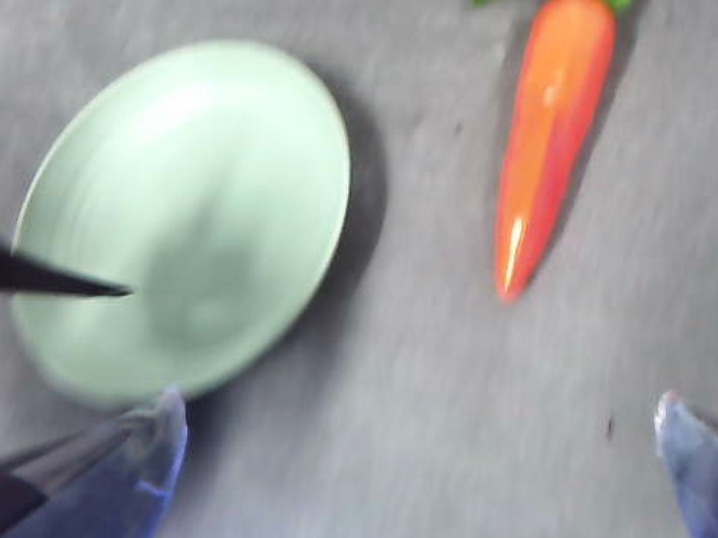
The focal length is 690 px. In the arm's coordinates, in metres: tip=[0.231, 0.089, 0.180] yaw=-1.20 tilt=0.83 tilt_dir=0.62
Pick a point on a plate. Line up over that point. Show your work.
Plate: pixel (184, 204)
Where the gripper would land: (529, 508)
Offset right in the picture ≈ -0.184 m
Offset up in the picture ≈ 0.167 m
Picture right, in the arm's axes = (cos(yaw), sin(yaw)) = (cos(-1.20), sin(-1.20)) = (0.362, -0.932)
Picture up, in the arm's axes = (-sin(yaw), cos(yaw)) = (0.932, 0.362)
Move = offset right × picture right + offset up × picture up = -0.184 × (0.362, -0.932) + 0.167 × (0.932, 0.362) = (0.089, 0.232) m
Target = tip + move = (0.231, 0.089) + (0.089, 0.232) = (0.320, 0.321) m
Length of the move = √(0.089² + 0.232²) = 0.248 m
Lined up before the move (within 0.02 m)? 0.248 ≥ 0.02, so no
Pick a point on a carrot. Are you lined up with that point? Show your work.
Carrot: pixel (550, 114)
Where the gripper would land: (529, 508)
Offset right in the picture ≈ 0.023 m
Offset up in the picture ≈ 0.163 m
Picture right, in the arm's axes = (cos(yaw), sin(yaw)) = (cos(-1.20), sin(-1.20)) = (0.362, -0.932)
Picture up, in the arm's axes = (-sin(yaw), cos(yaw)) = (0.932, 0.362)
Move = offset right × picture right + offset up × picture up = 0.023 × (0.362, -0.932) + 0.163 × (0.932, 0.362) = (0.160, 0.038) m
Target = tip + move = (0.231, 0.089) + (0.160, 0.038) = (0.391, 0.127) m
Length of the move = √(0.160² + 0.038²) = 0.164 m
Lined up (within 0.02 m)? 0.164 ≥ 0.02, so no
